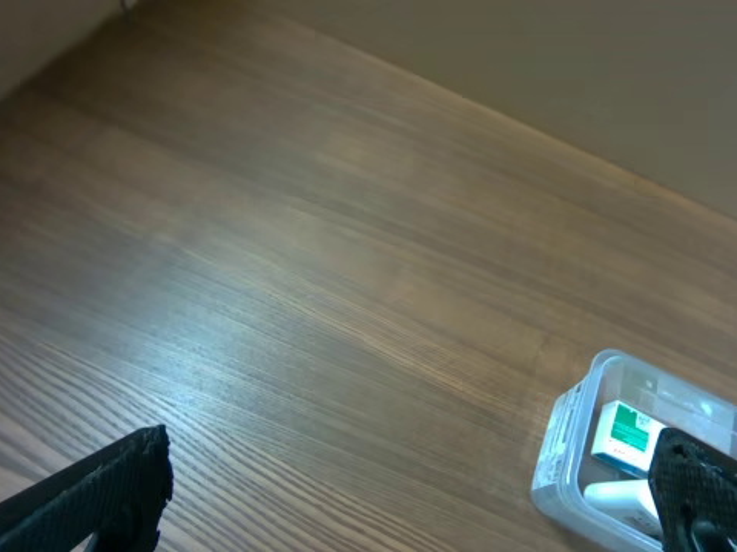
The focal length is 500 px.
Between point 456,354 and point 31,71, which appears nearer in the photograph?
point 456,354

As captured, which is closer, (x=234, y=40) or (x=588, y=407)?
(x=588, y=407)

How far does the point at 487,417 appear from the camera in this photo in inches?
17.80

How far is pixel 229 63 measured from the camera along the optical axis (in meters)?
0.642

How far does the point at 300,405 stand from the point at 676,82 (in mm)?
523

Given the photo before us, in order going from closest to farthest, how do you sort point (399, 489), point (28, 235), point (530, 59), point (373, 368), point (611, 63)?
1. point (399, 489)
2. point (373, 368)
3. point (28, 235)
4. point (611, 63)
5. point (530, 59)

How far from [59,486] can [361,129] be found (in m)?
0.579

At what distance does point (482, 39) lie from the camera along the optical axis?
1.940ft

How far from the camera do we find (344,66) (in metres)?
0.663

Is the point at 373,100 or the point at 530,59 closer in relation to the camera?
the point at 530,59

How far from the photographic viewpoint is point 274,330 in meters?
0.475

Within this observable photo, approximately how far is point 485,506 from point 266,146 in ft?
1.444

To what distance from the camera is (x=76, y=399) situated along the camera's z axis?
430 millimetres

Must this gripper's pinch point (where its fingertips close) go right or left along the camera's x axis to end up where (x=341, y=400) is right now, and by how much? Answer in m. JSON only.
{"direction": "left", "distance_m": 0.031}

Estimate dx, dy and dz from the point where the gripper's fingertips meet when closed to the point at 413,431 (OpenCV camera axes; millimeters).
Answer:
(33, 105, 345)

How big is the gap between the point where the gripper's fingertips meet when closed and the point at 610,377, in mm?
370

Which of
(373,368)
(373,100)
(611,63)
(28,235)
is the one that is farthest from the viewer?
(373,100)

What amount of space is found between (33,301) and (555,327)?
49.4 cm

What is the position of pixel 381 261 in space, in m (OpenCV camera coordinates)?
(0.015, -0.015, 0.523)

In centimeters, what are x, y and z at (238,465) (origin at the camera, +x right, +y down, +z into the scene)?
(-10.5, 15.5, 41.6)

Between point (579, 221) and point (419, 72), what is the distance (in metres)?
0.293

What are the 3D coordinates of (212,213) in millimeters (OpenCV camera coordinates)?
(-159, -64, 531)

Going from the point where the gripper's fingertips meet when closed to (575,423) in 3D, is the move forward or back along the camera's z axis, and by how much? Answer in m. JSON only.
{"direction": "forward", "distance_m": 0.278}

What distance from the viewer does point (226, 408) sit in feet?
1.433

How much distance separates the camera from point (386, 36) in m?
0.652

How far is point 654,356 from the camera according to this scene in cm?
49.9
